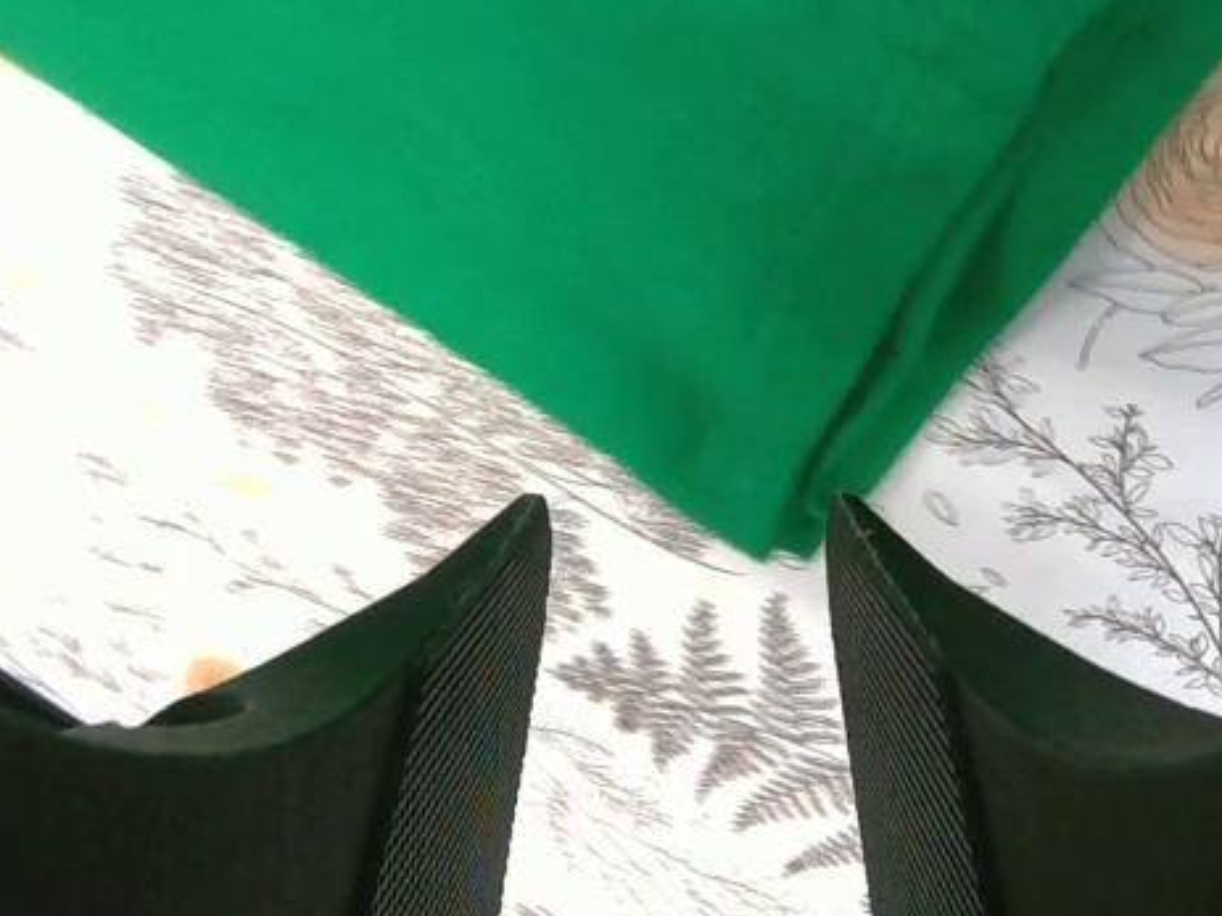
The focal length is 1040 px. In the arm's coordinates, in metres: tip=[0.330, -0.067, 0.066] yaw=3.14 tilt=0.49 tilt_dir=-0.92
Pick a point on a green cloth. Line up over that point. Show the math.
Green cloth: pixel (703, 69)
Spot straight below the gripper: (772, 366)
Gap right in the image ≈ -0.013 m
Gap up in the image ≈ 0.052 m
Image right, in the arm's axes = (cos(yaw), sin(yaw)) = (cos(3.14), sin(3.14)) = (-1.000, 0.002)
Image up, in the arm's axes = (-sin(yaw), cos(yaw)) = (-0.002, -1.000)
Move = gap right × image right + gap up × image up = -0.013 × (-1.000, 0.002) + 0.052 × (-0.002, -1.000) = (0.013, -0.052) m
Target = tip + move = (0.330, -0.067) + (0.013, -0.052) = (0.343, -0.119) m
Length of the move = √(0.013² + (-0.052)²) = 0.054 m
Lined up before moving (within 0.02 m)? 0.054 ≥ 0.02, so no
